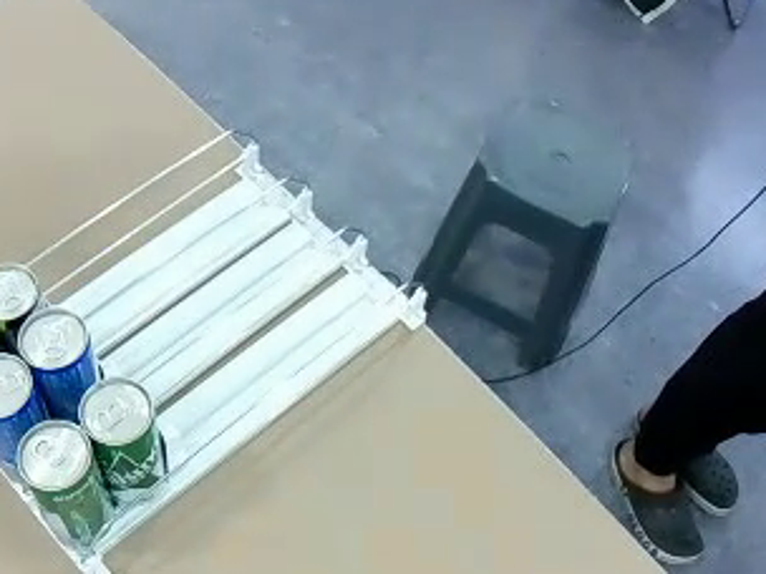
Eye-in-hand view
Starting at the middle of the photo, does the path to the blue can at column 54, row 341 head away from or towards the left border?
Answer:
towards
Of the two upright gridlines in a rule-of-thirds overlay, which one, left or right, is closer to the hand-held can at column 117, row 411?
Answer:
left
